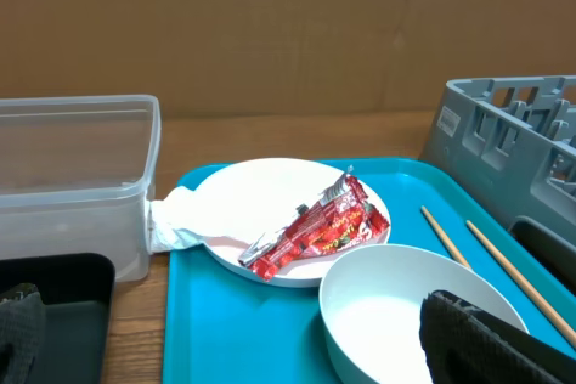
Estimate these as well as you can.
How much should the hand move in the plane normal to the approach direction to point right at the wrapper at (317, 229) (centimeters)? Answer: You'd move 7.0 cm right and 12.5 cm down.
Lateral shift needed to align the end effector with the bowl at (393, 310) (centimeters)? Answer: Roughly 11.4 cm right for the bowl at (393, 310).
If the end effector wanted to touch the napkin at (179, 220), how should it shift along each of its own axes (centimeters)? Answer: You'd move 4.6 cm left, 11.1 cm down and 20.1 cm forward.
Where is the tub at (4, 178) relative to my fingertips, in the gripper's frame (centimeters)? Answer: The TCP reaches the tub at (4, 178) after a tool-frame translation of 25.7 cm left, 13.0 cm down and 31.3 cm forward.
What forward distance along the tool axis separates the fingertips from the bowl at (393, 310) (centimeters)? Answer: The bowl at (393, 310) is 14.0 cm ahead.
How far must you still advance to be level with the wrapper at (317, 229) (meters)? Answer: Close to 0.210 m.
